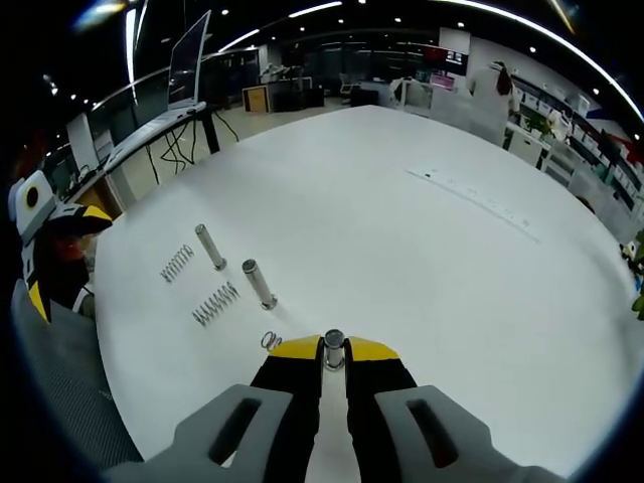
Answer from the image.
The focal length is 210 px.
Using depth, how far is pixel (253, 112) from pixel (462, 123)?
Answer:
199.8 in
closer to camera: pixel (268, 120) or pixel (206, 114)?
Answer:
Pixel (206, 114)
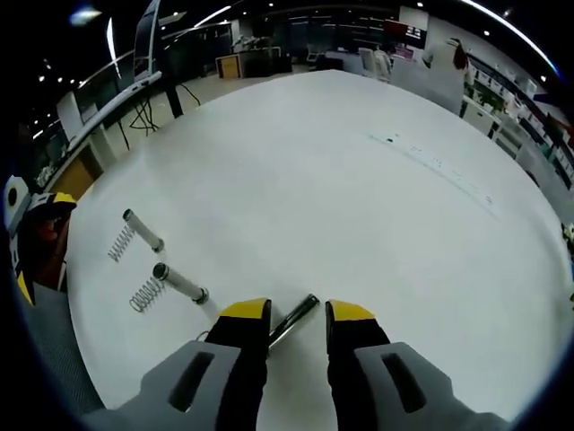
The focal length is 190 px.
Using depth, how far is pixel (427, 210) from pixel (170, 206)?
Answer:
12.5 in
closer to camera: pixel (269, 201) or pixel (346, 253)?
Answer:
Pixel (346, 253)
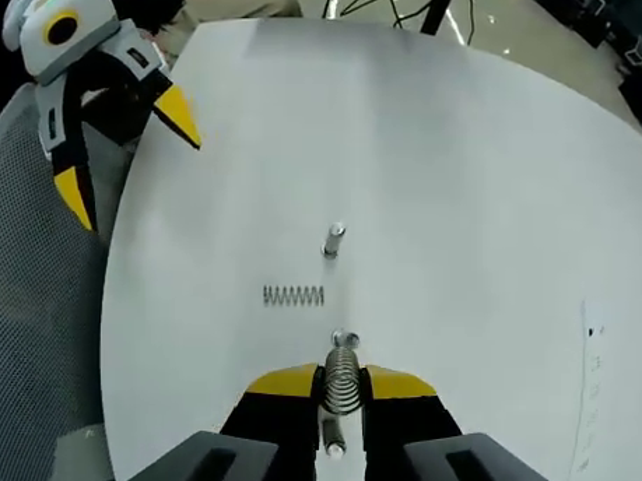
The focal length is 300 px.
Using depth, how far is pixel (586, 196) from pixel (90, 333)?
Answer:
27.3 in
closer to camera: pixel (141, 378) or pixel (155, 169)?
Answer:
Pixel (141, 378)
